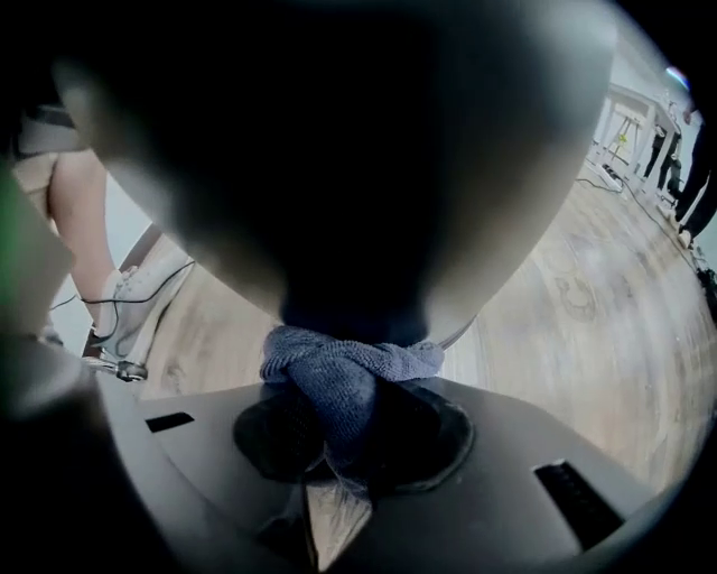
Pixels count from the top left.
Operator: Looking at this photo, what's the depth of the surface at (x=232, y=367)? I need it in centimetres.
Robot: Estimated at 15.2cm.
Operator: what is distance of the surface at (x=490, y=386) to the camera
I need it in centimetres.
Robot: That's 9.8cm.
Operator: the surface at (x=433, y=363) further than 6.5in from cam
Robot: No
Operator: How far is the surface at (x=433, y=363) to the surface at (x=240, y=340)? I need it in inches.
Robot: Estimated: 7.8in.
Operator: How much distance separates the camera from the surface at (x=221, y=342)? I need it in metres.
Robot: That's 0.171m.
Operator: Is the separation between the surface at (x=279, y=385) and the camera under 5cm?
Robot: No
